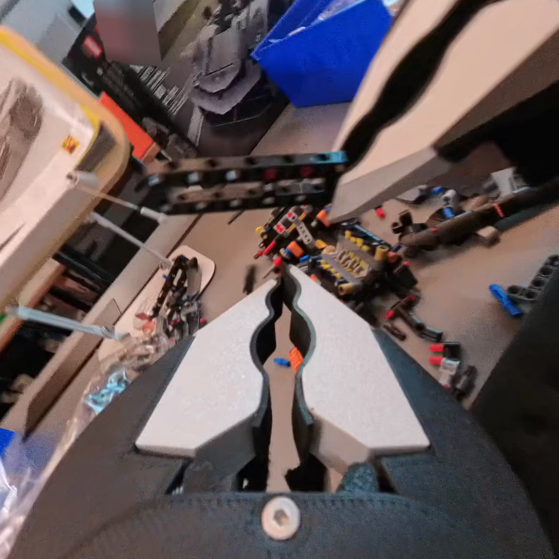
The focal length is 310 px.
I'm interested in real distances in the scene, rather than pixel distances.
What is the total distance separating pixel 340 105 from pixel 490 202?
32.4cm

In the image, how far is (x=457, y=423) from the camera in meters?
0.065

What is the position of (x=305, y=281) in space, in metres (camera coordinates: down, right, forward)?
(0.001, 0.010, 0.121)

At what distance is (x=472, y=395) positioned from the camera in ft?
0.518

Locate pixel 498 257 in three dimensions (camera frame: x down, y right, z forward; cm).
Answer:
(-1.3, 13.9, 19.4)

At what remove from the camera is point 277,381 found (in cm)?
24.3

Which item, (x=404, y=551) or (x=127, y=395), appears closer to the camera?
(x=404, y=551)

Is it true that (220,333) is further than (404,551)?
Yes

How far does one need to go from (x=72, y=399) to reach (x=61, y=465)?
51.7 cm

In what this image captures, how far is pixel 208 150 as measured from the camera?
0.545m

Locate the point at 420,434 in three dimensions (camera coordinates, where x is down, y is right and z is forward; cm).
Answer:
(3.4, 3.0, 6.3)

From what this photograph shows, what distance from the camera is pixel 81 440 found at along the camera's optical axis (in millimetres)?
63

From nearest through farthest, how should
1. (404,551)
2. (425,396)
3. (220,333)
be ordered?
(404,551)
(425,396)
(220,333)

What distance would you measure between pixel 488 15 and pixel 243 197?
0.101m

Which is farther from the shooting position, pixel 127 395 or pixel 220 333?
pixel 220 333

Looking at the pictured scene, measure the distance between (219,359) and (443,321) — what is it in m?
0.162

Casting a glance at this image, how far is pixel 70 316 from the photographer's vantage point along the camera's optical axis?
6.519 feet

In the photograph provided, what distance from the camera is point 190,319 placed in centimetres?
37.1

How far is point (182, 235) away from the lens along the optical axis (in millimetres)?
568

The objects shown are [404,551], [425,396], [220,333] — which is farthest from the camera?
[220,333]

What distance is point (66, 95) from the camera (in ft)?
1.022

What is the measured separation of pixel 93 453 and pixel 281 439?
6.90 inches

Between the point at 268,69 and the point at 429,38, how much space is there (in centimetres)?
46.3
